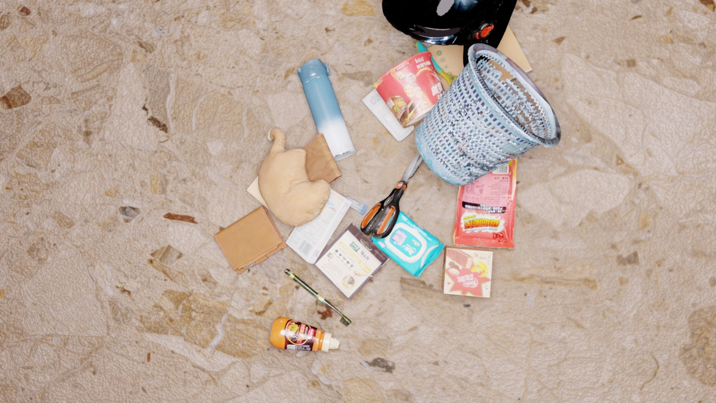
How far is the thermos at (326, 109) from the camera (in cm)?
110.7
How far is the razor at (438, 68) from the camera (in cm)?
108.6
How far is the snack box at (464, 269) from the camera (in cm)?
106.0
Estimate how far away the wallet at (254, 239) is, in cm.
113.4
